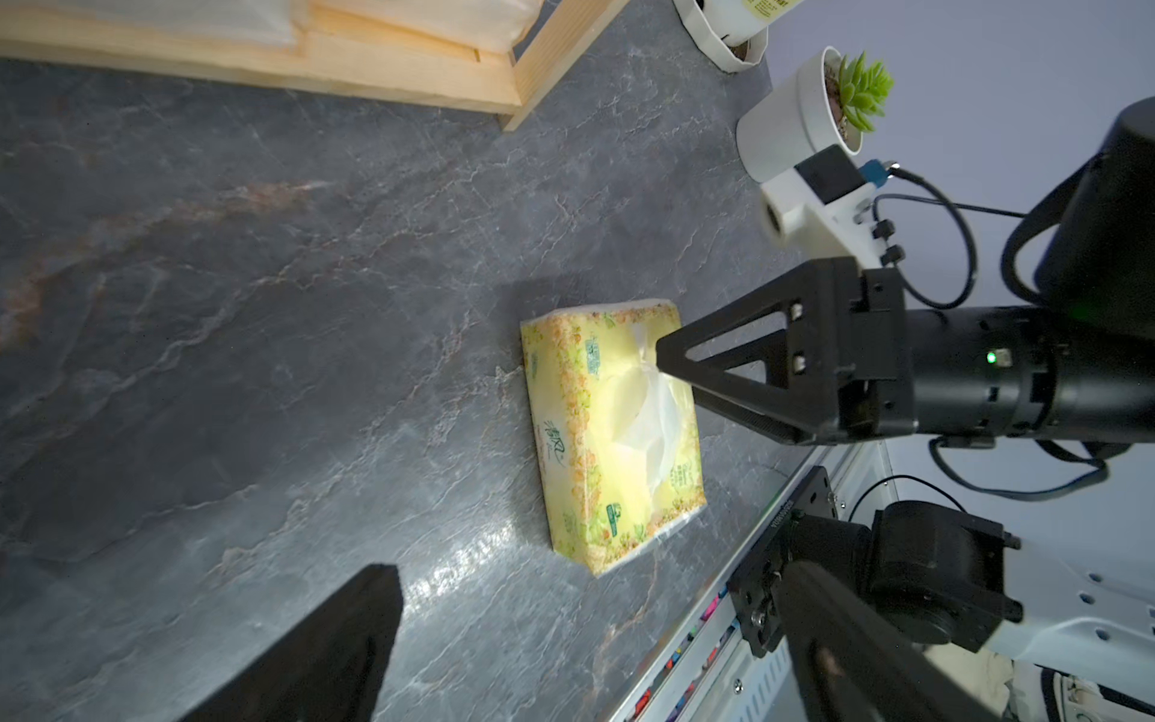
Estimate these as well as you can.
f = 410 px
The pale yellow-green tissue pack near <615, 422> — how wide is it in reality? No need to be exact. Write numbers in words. ten centimetres
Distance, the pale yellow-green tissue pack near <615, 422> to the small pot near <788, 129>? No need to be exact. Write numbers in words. thirty-two centimetres
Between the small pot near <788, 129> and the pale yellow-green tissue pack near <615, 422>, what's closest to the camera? the pale yellow-green tissue pack
